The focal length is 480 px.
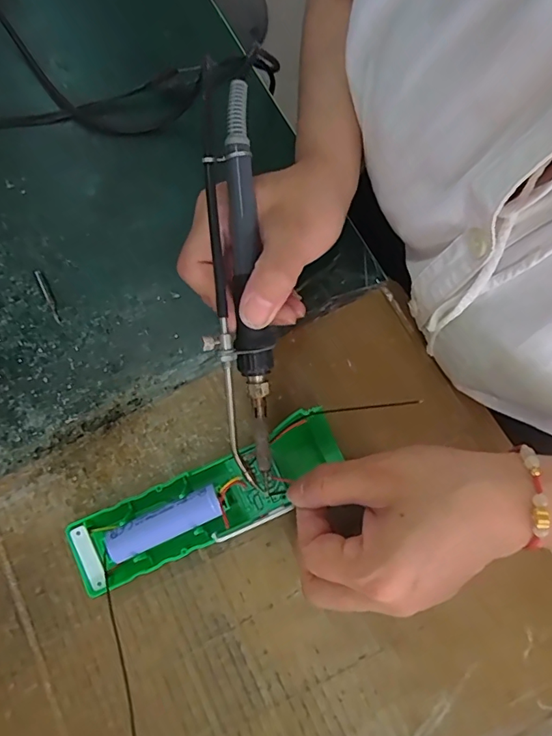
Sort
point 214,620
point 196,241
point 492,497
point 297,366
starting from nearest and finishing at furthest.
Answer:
point 492,497
point 196,241
point 214,620
point 297,366

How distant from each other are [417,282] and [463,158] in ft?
0.235

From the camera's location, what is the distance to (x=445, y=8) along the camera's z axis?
0.196 meters

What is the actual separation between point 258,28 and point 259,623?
1222 millimetres

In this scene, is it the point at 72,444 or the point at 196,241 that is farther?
the point at 72,444

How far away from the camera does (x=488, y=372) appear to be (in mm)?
255

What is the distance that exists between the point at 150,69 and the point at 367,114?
1.378 feet

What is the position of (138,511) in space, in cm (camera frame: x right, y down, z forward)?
(-7.9, 8.1, 27.6)

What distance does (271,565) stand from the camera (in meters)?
0.284

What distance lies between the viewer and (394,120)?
234 mm

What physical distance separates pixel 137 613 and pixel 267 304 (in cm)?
18.9

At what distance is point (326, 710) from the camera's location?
0.264 metres

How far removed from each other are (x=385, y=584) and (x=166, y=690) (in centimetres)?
14.7

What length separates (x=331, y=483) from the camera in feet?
0.769

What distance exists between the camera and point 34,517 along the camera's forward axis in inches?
11.13

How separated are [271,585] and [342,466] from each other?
9.5 centimetres

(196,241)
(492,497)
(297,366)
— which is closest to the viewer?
(492,497)

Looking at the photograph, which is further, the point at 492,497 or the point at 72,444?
the point at 72,444

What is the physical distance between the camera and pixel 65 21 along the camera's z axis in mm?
419

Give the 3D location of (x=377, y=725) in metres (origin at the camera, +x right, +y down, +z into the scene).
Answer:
(0.054, 0.189, 0.261)

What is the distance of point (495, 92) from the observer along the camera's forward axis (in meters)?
0.190

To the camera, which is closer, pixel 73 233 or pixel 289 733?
pixel 289 733

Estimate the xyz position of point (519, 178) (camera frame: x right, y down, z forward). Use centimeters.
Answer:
(9.2, -7.2, 18.1)
